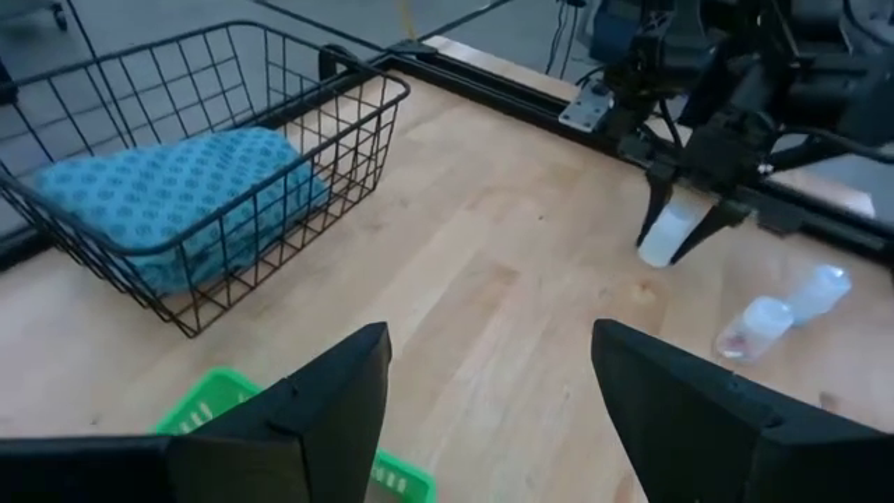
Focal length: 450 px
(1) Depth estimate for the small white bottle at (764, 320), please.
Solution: About 14.7 in.
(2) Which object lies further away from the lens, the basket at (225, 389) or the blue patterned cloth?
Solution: The blue patterned cloth.
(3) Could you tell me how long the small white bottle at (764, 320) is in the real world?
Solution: About 2.7 in.
